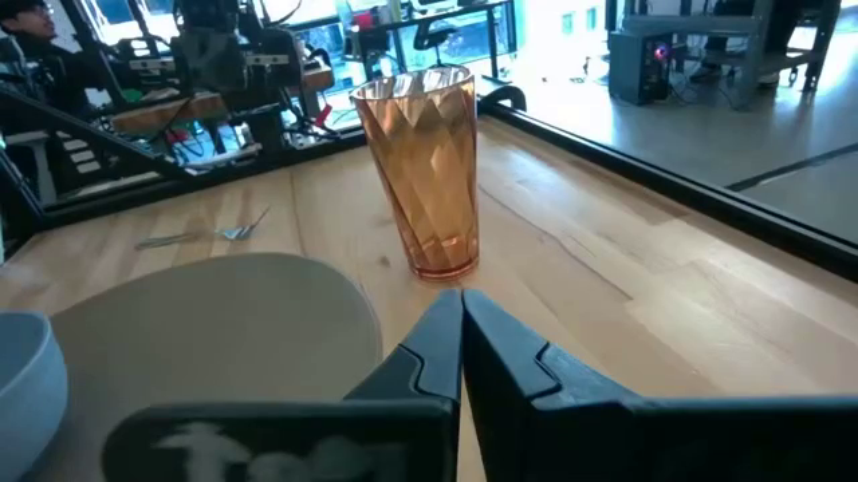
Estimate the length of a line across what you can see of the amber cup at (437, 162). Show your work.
Real size ≈ 16.6 cm
Opposite edges: (407, 74), (474, 267)
Size in pixels = √((474 - 407)² + (267 - 74)²) = 204 px
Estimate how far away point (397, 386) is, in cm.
6.2
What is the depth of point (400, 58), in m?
4.389
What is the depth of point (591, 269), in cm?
34.7
